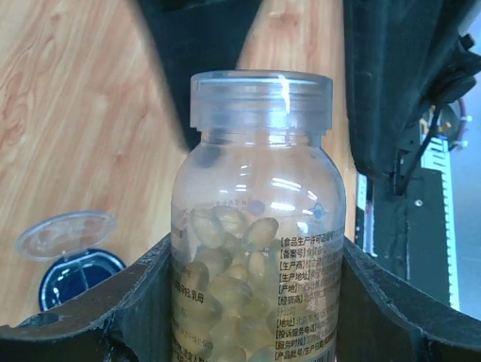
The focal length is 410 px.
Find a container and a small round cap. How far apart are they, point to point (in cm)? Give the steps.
Container: pixel (257, 210), depth ≈ 9.8 cm
Small round cap: pixel (72, 232), depth ≈ 37.0 cm
Gap in the image plane ≈ 17.4 cm
Depth gap = 37.0 - 9.8 = 27.2 cm
Distance = √(gap in the image plane² + depth gap²) = √(17.4² + 27.2²) = 32.3 cm
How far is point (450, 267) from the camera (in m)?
0.469
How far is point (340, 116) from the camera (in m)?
0.505
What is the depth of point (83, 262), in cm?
34.8
